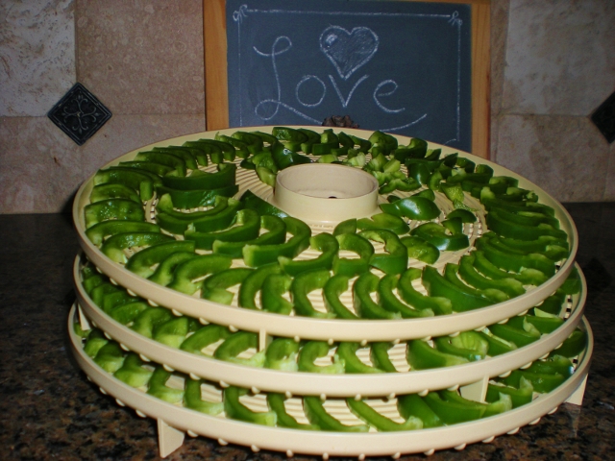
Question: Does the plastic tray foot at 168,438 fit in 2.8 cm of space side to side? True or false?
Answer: True

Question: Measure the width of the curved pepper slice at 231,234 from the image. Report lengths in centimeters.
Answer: 1.8 cm

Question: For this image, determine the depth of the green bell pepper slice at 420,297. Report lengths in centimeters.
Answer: 56.2 cm

